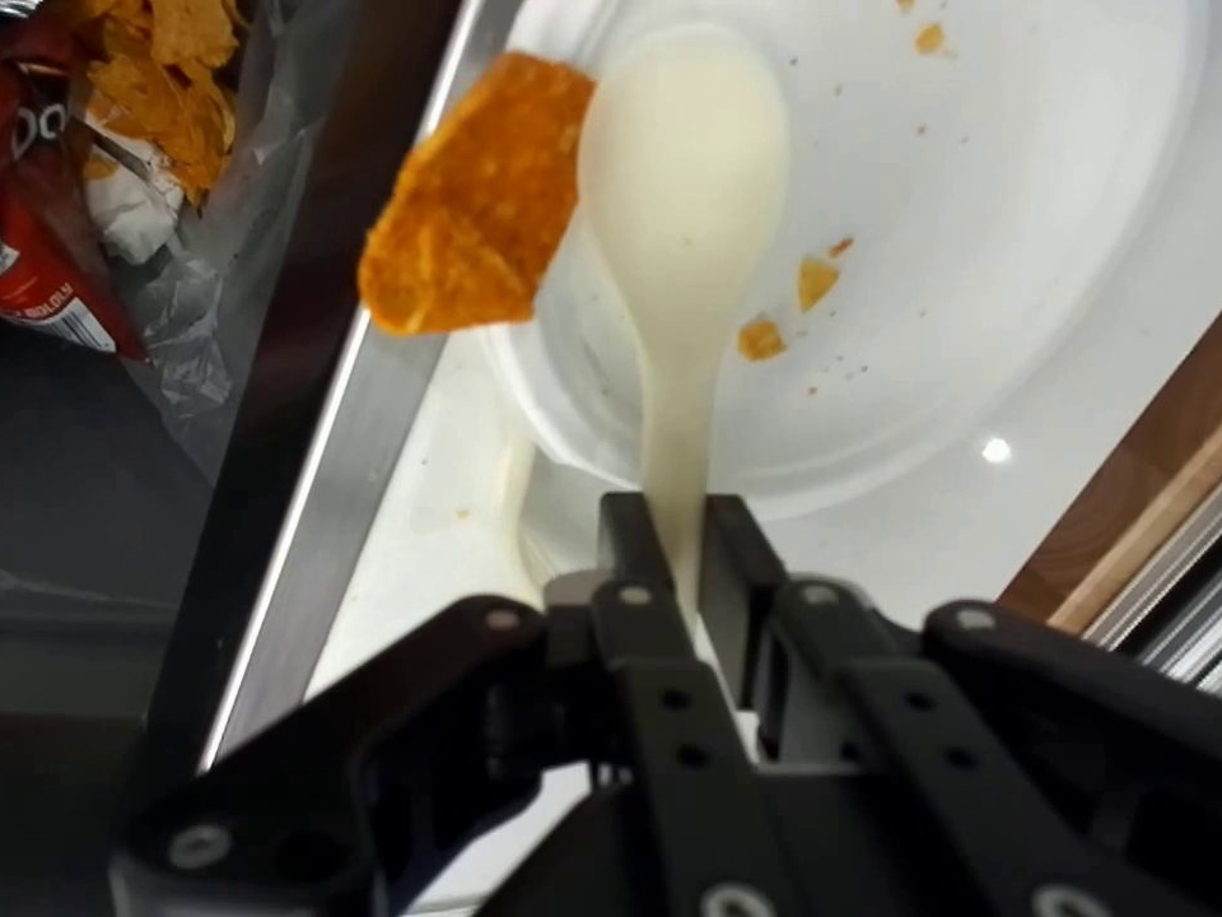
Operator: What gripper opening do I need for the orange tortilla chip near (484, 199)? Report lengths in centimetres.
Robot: Roughly 3.1 centimetres.
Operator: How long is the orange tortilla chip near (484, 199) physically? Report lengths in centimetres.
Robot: Around 5.1 centimetres long.
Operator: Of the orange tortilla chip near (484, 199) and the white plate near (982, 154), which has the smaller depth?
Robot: It looks like the orange tortilla chip is nearer.
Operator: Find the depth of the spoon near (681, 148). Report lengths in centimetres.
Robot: I'd say 16.4 centimetres.
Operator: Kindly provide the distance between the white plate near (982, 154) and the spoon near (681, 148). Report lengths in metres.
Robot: Estimated: 0.075 metres.
